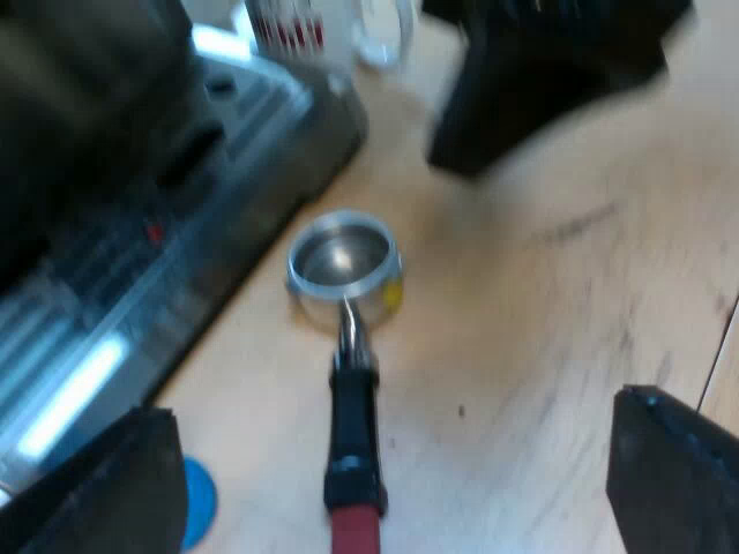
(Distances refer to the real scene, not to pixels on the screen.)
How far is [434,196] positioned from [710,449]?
360mm

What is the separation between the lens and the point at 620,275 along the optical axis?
1.295ft

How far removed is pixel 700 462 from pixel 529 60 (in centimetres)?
13.0

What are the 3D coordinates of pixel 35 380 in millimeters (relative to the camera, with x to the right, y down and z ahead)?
(-158, 39, 324)

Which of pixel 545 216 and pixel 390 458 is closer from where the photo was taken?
pixel 390 458

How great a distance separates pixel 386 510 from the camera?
32.9cm

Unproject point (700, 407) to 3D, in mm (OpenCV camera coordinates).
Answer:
(157, 55, 345)

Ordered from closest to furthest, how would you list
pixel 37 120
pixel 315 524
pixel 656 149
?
1. pixel 315 524
2. pixel 37 120
3. pixel 656 149

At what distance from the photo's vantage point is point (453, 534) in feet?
1.054

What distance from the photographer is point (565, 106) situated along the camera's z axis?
20.3cm

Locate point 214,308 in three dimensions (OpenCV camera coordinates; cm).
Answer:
(-9.4, 0.8, 40.0)

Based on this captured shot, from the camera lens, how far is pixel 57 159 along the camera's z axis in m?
0.412

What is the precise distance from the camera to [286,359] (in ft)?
1.257

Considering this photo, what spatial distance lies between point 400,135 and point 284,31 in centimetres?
10.5

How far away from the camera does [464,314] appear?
390mm

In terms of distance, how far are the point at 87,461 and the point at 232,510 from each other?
0.257 m

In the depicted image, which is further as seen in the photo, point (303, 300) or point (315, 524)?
point (303, 300)

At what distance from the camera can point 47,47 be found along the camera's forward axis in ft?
1.280

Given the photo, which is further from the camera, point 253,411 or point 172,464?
point 253,411

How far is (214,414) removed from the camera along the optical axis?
0.367 metres

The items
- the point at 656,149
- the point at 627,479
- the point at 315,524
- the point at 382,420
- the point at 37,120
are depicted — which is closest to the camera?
the point at 627,479

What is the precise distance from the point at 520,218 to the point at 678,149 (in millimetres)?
114

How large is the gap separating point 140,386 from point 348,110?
211 mm
